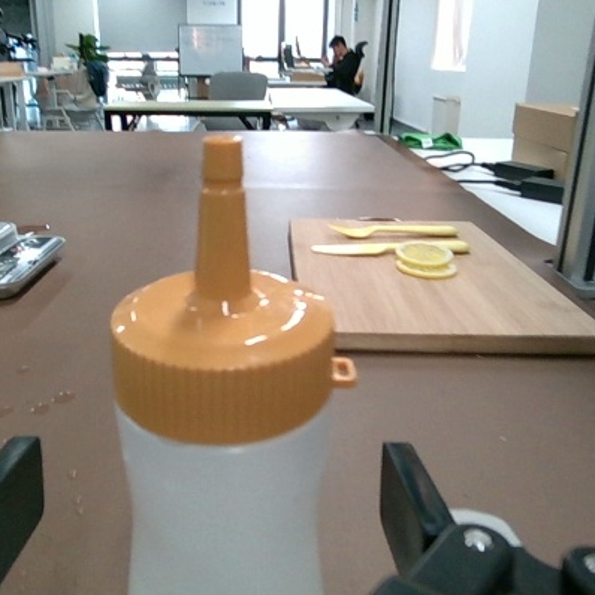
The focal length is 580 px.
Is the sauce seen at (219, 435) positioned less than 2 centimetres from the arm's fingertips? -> No
